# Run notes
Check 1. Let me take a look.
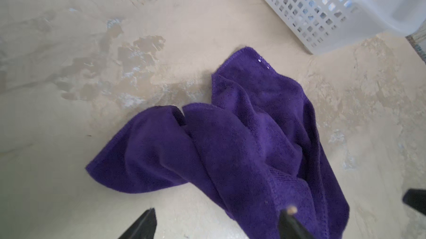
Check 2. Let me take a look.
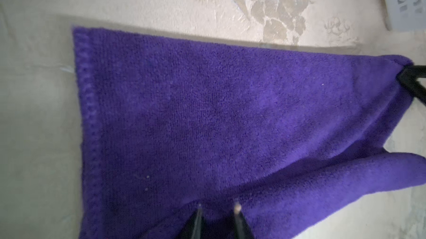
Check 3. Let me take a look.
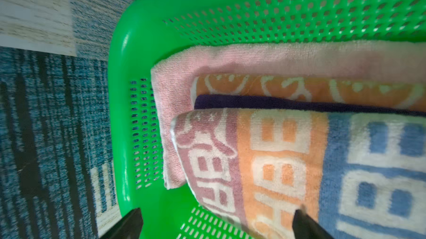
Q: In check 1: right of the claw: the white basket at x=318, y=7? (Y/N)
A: Y
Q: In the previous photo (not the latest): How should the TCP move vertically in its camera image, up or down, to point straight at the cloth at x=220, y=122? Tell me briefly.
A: Up, in its own frame.
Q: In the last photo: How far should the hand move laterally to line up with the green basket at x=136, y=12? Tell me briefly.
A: Looks like 70 millimetres left.
